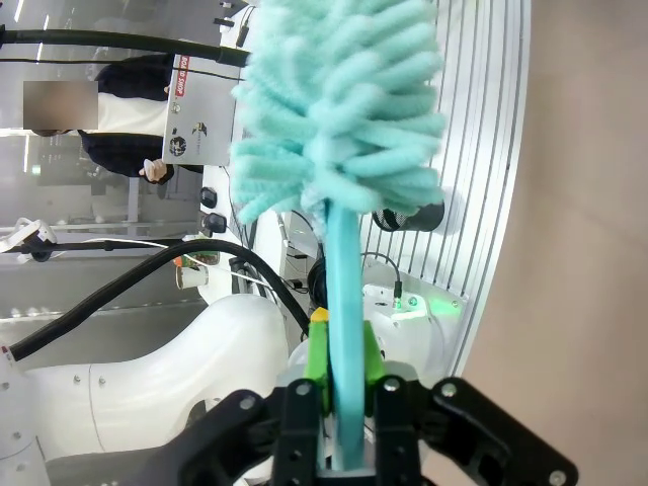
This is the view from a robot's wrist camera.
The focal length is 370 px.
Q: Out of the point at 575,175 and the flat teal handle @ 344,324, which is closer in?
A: The flat teal handle @ 344,324
